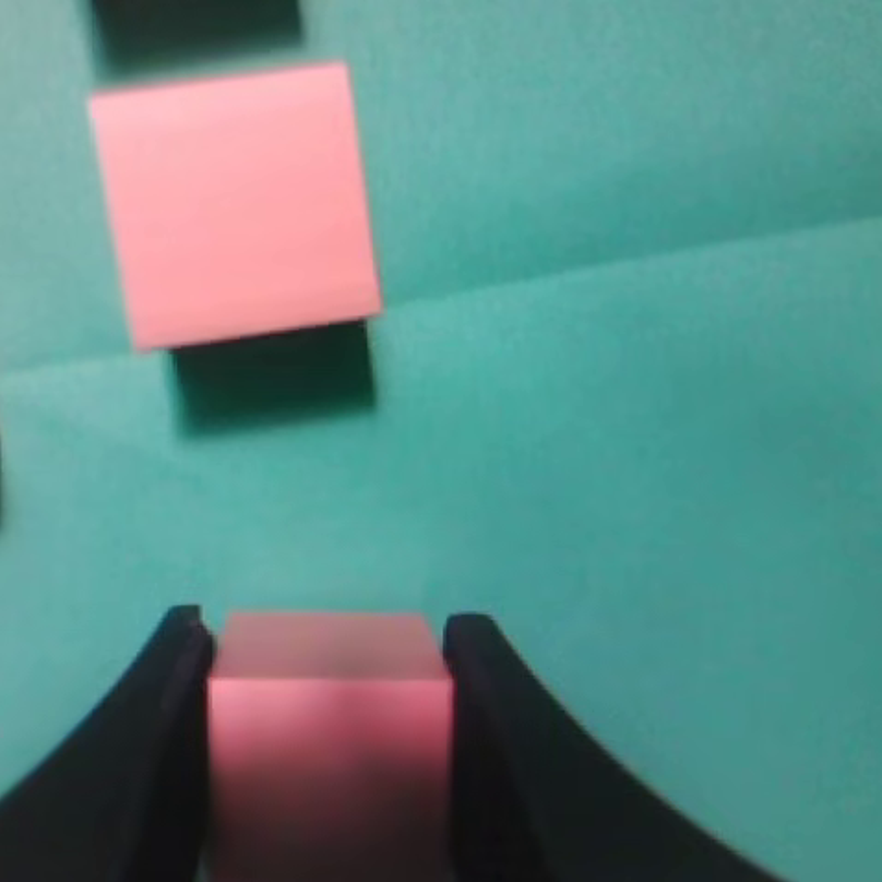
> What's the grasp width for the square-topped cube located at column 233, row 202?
0.029 metres
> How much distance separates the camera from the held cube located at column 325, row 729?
0.107 metres
